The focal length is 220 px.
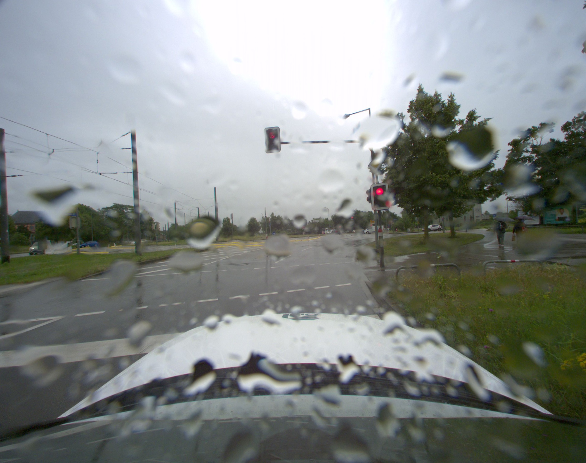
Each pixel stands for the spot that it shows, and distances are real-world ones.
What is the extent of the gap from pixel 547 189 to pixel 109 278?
165 ft

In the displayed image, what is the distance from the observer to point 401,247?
15.4 m

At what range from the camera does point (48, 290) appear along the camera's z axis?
6.24 m

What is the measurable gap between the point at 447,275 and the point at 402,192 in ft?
41.4

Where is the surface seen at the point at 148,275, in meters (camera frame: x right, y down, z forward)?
(-5.29, 1.59, 7.83)

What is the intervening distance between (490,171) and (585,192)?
855 inches

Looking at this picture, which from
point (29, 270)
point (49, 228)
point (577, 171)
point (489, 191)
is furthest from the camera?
point (49, 228)

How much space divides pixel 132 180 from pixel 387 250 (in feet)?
56.2

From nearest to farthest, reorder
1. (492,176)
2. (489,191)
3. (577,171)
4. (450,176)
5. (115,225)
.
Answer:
(450,176) → (492,176) → (489,191) → (577,171) → (115,225)

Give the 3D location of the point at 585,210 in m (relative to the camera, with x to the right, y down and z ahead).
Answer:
(38.33, -2.56, 29.11)

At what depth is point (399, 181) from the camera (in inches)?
602

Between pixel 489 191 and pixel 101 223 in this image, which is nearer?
pixel 489 191

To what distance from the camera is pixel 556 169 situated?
30.9 m

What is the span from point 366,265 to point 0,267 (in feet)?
68.7

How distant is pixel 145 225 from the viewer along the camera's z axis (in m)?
72.7

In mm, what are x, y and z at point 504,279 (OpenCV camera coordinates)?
(4431, 1038, 4691)

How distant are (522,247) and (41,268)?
25.6 meters

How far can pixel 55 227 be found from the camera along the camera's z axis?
51.3 m

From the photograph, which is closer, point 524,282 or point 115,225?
point 524,282

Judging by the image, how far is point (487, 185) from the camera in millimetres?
22146

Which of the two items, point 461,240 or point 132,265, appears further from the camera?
point 461,240

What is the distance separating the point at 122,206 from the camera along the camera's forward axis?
238 ft

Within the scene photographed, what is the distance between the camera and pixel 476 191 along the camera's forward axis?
67.0 feet
